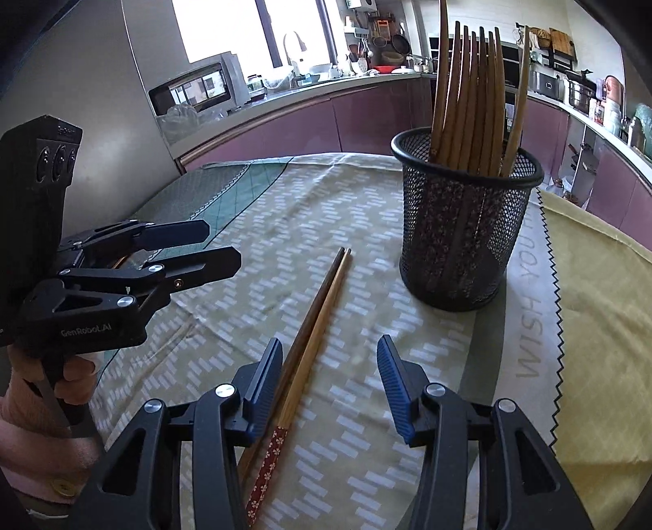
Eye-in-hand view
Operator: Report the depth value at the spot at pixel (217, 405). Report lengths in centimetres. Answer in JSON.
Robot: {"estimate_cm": 6.8}
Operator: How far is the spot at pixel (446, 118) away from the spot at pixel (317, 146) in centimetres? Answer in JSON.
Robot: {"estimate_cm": 94.4}
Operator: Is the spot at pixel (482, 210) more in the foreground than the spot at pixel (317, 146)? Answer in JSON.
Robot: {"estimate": true}
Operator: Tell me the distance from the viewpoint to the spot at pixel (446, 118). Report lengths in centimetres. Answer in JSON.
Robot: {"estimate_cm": 12.6}
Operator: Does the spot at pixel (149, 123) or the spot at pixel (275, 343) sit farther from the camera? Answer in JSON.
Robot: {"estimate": "spot at pixel (149, 123)"}
